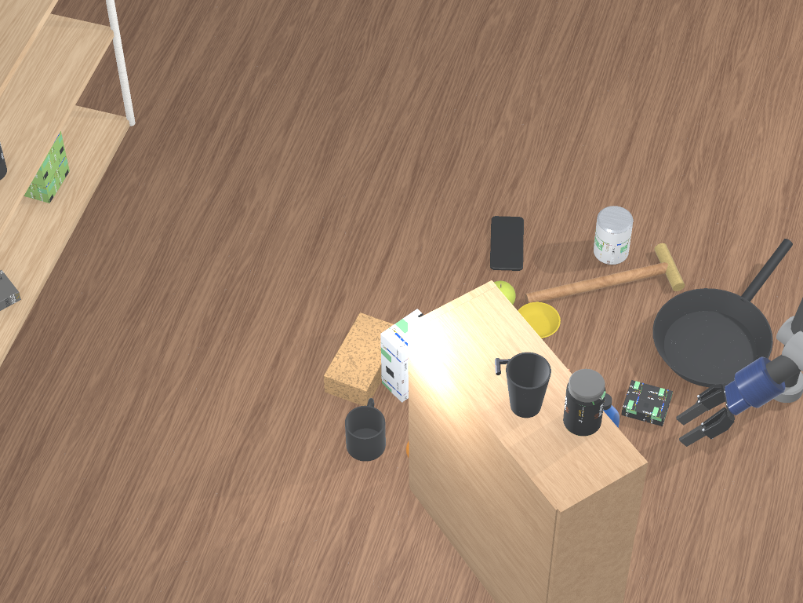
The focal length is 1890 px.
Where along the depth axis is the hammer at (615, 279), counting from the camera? roughly 3.91 m
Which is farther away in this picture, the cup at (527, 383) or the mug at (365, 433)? the mug
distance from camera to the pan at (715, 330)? roughly 3.85 m
